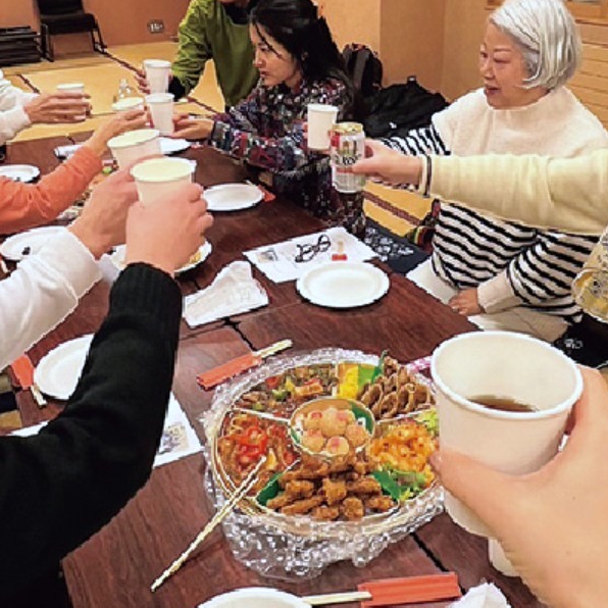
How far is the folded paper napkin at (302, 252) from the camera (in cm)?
175.2
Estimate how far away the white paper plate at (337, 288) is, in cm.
157.7
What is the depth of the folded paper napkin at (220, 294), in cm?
153.7
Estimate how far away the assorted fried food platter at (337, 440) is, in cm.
107.1
